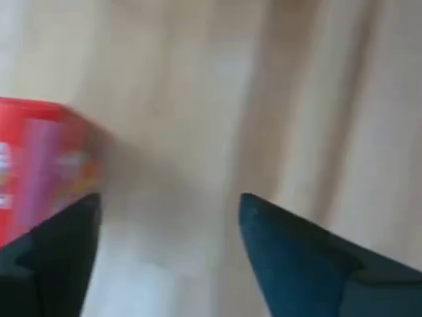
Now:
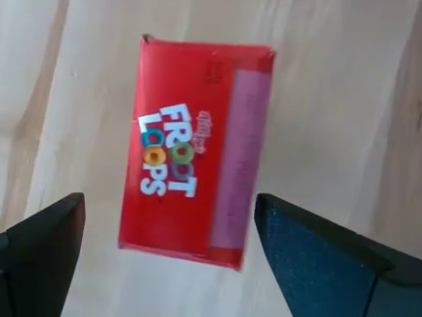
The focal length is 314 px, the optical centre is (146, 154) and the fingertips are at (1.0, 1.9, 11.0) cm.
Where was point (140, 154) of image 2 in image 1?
out of view
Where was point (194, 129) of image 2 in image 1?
[12, 159]
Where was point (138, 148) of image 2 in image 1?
out of view
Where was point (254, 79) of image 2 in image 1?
[45, 126]
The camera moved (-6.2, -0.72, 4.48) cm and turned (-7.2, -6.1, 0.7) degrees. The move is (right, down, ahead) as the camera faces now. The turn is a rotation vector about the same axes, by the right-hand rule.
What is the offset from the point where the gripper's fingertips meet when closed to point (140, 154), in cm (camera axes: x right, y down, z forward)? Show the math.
Same point in image 1: out of view, so can't triangulate
Depth by eye ~ 10.0 cm
Right of the camera = (x - centre x) * depth / focal length = (140 - 146) * 10.0 / 314 = -0.2 cm
Down from the camera = (y - centre y) * depth / focal length = (154 - 154) * 10.0 / 314 = 0.0 cm
Offset = (right, down, depth) - fingertips = (-0.2, 0.0, 10.0) - (1.0, 1.9, 11.0) = (-1.2, -1.9, -1.0) cm
Between the fingers? no
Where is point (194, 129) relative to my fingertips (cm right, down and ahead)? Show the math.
Same point in image 1: (12, 159)
Lens distortion: small
Corrected for the turn = (12, 159) rotated by (7.2, 6.1, -0.7) degrees = (49, 121)
Shift in x = 49 - 194 = -145 px
Pixels from centre = 49 - 146 = -97 px
Depth = (focal length * move right - pixels from centre * move ahead) / shift = (314 * (-6.2) - (-97) * 4.48) / (-145) = (-1946.8 - (-434.56)) / (-145) = -1512.24 / (-145) = 10.4 cm
Right of the camera = (x - centre x) * depth / focal length = (194 - 146) * 10.4 / 314 = 1.6 cm
Down from the camera = (y - centre y) * depth / focal length = (129 - 154) * 10.4 / 314 = -0.8 cm
Offset = (right, down, depth) - fingertips = (1.6, -0.8, 10.4) - (1.0, 1.9, 11.0) = (0.6, -2.7, -0.6) cm
Between the fingers? no
